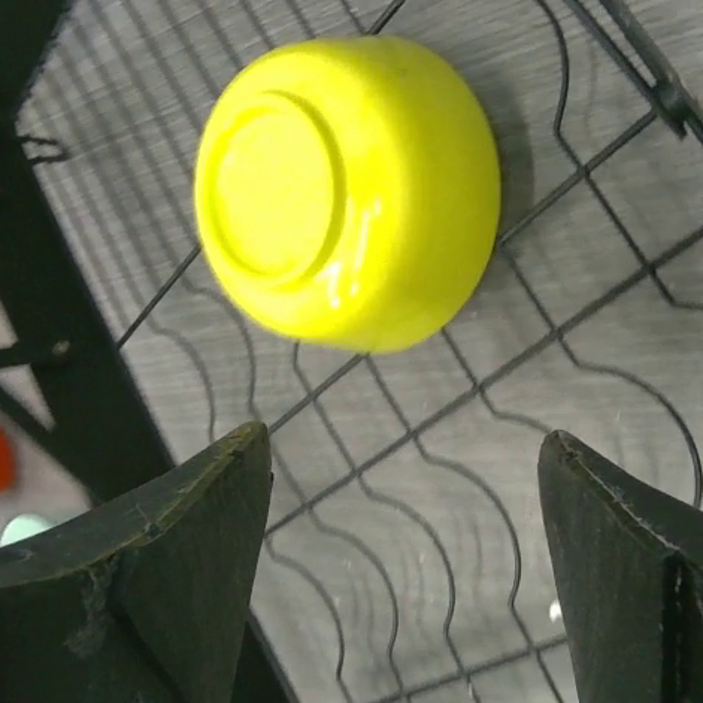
Prompt: tcp to the gridded bowl near column 347, row 164 along the approach axis, how far
Tell me briefly.
Response: The gridded bowl near column 347, row 164: 8.0cm.

Prompt: My fingers vs the gridded bowl near column 347, row 164: how far apart, left to right? Tell me briefly.
Response: Estimate: 1.6cm to the left.

